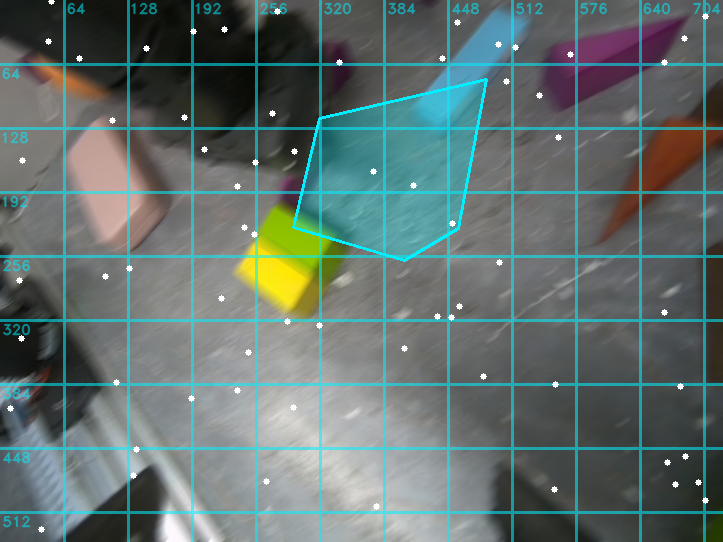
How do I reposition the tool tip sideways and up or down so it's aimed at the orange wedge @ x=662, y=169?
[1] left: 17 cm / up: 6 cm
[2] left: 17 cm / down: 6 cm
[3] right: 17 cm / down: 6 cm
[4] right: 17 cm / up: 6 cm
[4] right: 17 cm / up: 6 cm
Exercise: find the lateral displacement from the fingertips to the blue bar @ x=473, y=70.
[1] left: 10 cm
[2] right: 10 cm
[2] right: 10 cm
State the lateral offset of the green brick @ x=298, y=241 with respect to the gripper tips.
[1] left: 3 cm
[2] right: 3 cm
[1] left: 3 cm
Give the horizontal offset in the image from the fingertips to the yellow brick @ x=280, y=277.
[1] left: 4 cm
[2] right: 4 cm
[1] left: 4 cm
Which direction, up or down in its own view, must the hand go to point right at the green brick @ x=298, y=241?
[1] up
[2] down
[1] up
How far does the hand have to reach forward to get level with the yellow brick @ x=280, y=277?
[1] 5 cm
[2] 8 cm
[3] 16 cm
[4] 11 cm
[3] 16 cm
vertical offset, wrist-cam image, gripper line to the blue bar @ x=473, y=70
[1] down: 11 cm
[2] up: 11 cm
[2] up: 11 cm
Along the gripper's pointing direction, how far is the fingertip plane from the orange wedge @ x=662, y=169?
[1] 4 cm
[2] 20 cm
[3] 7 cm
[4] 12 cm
[4] 12 cm
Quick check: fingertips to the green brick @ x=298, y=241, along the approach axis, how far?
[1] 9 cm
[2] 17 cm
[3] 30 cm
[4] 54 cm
[2] 17 cm
